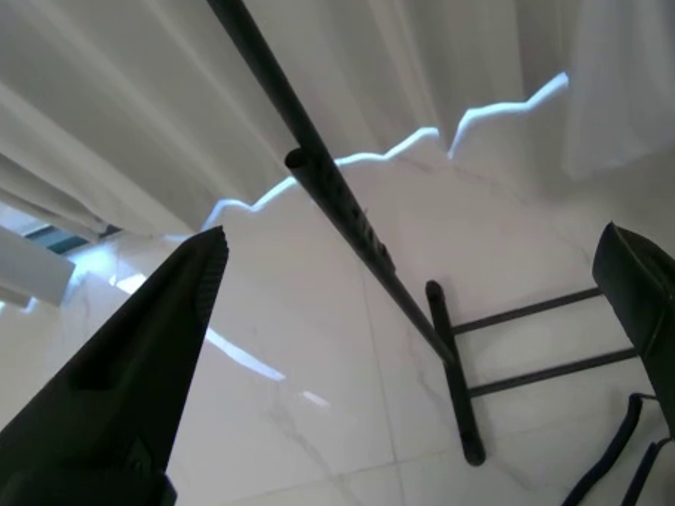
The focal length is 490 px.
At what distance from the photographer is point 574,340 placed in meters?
0.98

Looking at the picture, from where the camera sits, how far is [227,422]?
1208mm

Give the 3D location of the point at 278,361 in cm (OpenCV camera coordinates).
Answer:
(-14.6, 27.5, 123.3)

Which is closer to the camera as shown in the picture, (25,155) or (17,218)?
(25,155)

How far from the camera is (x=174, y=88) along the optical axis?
3.746 ft

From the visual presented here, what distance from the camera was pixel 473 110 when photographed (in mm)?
1318

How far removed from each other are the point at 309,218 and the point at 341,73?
1.382 feet

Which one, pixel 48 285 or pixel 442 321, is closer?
pixel 442 321

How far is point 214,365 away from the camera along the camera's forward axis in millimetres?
1296

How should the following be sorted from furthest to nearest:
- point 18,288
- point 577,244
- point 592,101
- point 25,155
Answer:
point 18,288 → point 25,155 → point 577,244 → point 592,101

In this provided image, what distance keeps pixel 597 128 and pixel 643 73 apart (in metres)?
0.13

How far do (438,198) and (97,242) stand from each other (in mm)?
1177

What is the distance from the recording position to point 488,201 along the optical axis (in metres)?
1.21

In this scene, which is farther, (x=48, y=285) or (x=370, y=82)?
(x=48, y=285)

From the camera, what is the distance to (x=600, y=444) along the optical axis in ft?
2.89

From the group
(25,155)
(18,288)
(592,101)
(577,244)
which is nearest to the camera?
(592,101)

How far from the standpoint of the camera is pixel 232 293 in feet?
4.53

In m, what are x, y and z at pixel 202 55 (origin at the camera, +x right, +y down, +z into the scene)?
(-0.292, -0.432, 1.071)

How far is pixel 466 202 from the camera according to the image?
1.24 metres

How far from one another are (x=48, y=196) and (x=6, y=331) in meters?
0.58

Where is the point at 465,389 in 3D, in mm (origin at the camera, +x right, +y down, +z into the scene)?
(275, 292, 1006)

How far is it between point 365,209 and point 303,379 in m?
0.48

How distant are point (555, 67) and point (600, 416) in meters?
0.85
